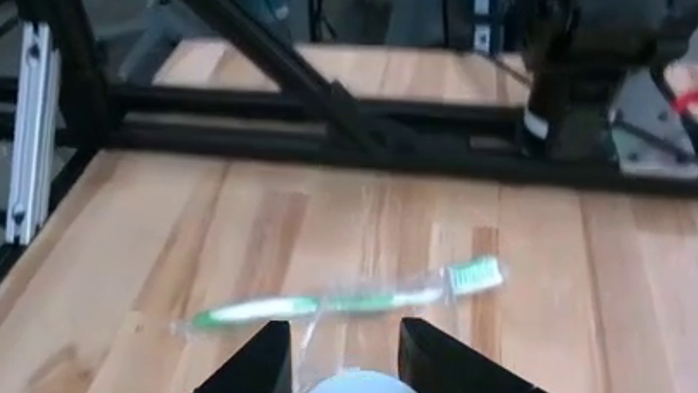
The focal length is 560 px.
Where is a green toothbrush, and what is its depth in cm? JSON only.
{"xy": [474, 276], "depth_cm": 34.0}
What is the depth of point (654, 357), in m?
0.301
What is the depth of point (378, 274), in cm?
35.3
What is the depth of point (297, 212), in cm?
39.7
